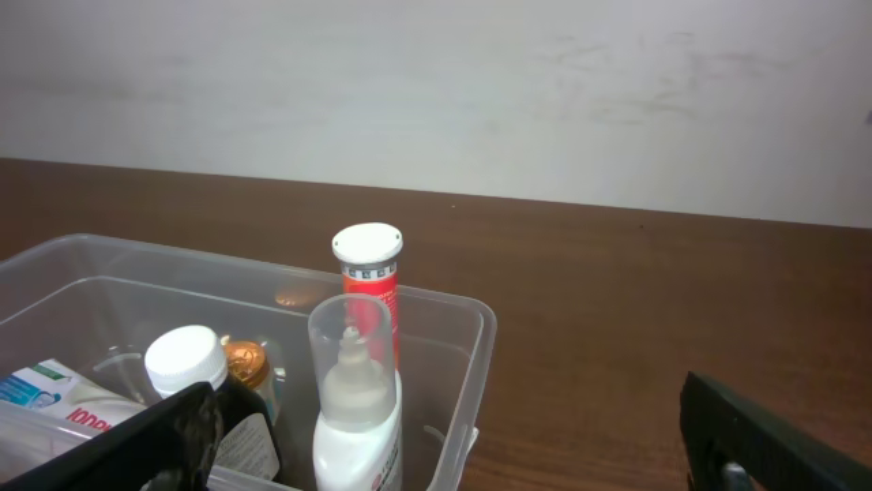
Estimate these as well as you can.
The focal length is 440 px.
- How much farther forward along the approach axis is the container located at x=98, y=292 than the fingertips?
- Roughly 8.3in ahead of the tips.
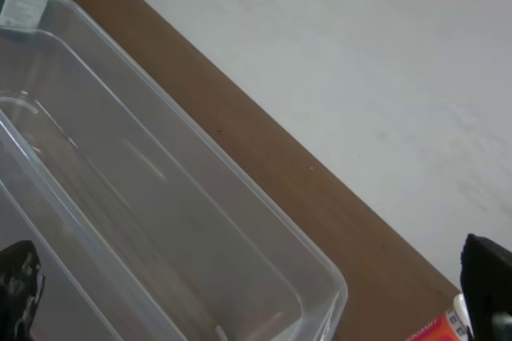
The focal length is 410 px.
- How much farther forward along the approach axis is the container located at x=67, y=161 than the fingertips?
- Roughly 8.5in ahead of the tips.
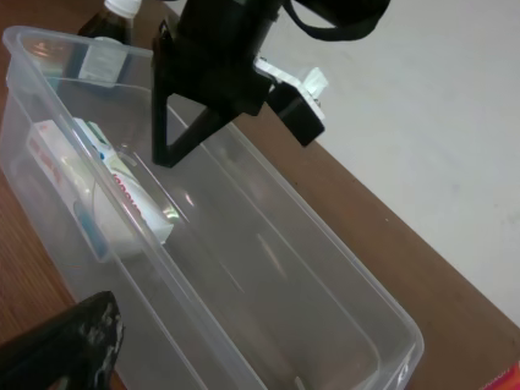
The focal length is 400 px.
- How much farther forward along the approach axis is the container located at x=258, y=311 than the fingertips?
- Roughly 6.6in ahead of the tips.
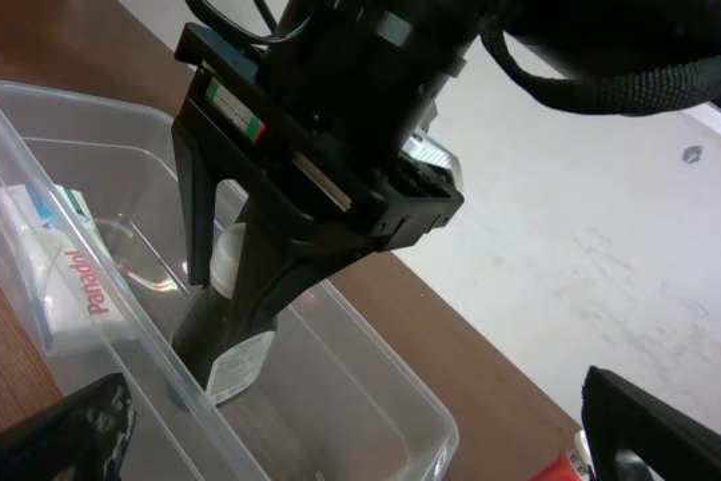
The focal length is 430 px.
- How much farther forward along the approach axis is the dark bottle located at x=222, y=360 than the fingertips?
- Roughly 3.1in ahead of the tips.
